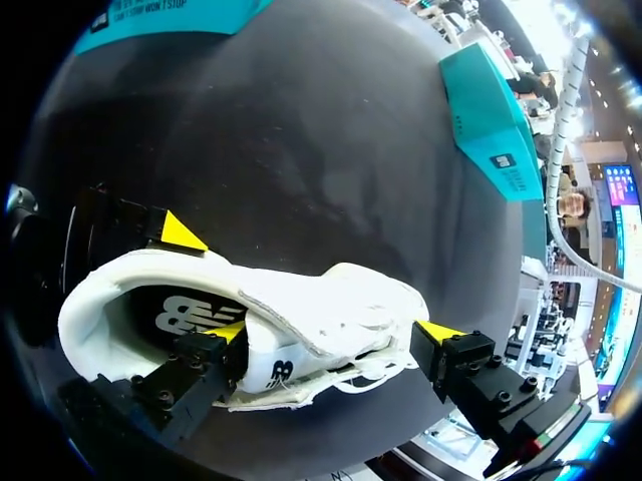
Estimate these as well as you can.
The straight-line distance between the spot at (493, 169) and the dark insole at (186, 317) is 57 cm.
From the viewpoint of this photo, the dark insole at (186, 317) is 11 cm away.
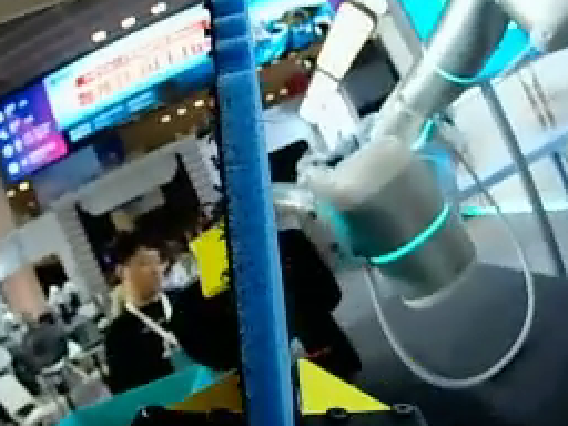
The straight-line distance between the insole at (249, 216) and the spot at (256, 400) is 3 cm.
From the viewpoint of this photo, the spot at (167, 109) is 641 cm away.
